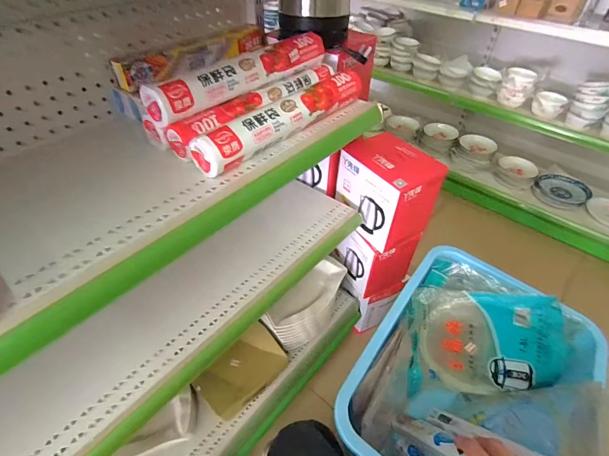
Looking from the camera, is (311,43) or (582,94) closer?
(311,43)

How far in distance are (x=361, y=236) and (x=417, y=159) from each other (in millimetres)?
244

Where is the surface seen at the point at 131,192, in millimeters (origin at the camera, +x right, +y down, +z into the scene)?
(-367, -75, 712)

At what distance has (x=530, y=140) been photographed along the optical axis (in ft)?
5.91

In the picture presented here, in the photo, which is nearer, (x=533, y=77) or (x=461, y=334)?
(x=461, y=334)

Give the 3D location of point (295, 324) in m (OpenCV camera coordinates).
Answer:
(-0.024, 0.258, 0.900)

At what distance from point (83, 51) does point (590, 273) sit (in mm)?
2120

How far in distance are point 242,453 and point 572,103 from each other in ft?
5.47

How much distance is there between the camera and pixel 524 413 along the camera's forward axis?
644mm

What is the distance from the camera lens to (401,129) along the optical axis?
5.921 feet

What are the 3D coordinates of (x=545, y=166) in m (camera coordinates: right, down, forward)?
(1.228, -0.315, 1.715)

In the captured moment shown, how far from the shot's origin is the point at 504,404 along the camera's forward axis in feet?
2.32

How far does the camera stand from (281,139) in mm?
549

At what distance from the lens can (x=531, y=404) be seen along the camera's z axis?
642mm

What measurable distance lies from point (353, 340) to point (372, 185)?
589 mm

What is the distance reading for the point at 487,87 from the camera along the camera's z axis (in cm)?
146.6

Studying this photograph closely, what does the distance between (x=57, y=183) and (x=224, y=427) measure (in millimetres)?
660

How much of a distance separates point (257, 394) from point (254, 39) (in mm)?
849

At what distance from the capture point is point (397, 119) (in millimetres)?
1822

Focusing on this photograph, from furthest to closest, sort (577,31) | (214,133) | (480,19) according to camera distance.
(480,19)
(577,31)
(214,133)

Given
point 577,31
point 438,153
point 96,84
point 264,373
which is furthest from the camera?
point 438,153

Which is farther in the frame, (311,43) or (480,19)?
(480,19)

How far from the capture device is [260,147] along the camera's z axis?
503 millimetres
